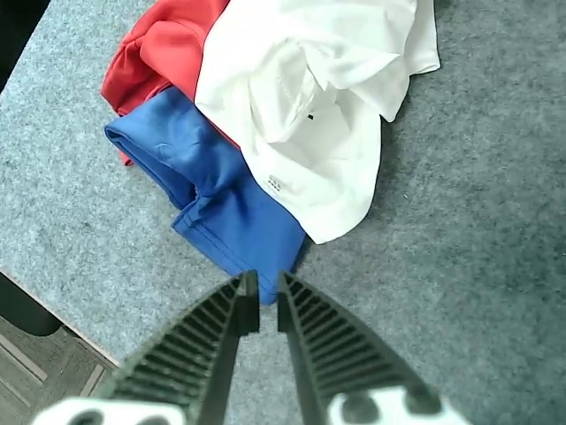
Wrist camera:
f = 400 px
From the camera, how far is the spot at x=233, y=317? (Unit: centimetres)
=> 11.0 cm from the camera.
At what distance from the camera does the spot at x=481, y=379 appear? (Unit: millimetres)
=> Estimated at 251 mm.
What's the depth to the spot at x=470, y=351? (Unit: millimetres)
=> Around 255 mm.
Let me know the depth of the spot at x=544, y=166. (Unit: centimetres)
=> Roughly 26.0 cm.
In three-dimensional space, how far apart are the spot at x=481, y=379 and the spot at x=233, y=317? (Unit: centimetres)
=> I'd say 21.1 cm.
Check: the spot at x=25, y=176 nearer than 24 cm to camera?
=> no
